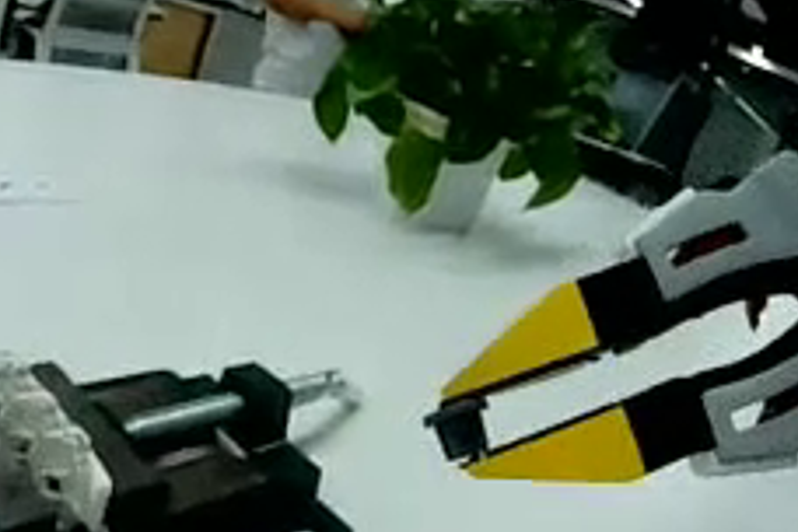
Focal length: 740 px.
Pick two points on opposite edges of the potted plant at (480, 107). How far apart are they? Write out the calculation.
Actual size: about 27.7 cm
Edges: (338, 65), (577, 136)
Apparent size = sqrt((577 - 338)^2 + (136 - 65)^2) = 249 px
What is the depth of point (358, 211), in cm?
80.2
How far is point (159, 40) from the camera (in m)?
4.947
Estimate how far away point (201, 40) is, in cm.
511.3
